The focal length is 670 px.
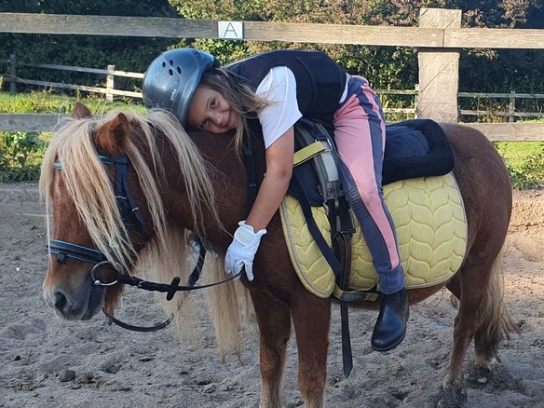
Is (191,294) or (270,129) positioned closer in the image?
(270,129)

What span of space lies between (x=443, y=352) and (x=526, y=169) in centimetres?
398

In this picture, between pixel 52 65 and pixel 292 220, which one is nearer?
pixel 292 220

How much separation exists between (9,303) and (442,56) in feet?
14.4

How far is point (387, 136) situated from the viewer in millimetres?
3281

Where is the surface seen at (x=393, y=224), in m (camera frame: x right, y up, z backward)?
(0.55, -0.09, -2.99)

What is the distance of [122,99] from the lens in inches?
816

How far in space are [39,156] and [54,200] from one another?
6141 millimetres

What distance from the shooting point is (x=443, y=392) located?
3.64m

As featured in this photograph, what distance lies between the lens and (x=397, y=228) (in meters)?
3.05

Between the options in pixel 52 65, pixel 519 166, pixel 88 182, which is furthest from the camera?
pixel 52 65

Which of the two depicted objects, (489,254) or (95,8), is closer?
(489,254)

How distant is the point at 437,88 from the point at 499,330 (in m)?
3.36

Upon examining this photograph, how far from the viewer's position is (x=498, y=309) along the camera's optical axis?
12.7 ft

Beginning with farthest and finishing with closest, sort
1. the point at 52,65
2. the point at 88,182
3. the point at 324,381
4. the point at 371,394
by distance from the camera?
the point at 52,65 > the point at 371,394 > the point at 324,381 > the point at 88,182

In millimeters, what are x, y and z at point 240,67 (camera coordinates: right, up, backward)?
(-122, 573, -2881)

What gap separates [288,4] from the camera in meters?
16.7

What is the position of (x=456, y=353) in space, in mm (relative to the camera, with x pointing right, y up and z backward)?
(1034, -840, -3680)

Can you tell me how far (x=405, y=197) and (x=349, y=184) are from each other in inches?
15.8

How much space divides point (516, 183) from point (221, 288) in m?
4.88

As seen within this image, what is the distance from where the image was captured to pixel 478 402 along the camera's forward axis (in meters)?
3.68

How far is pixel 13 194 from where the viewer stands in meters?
7.14

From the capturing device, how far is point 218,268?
314cm
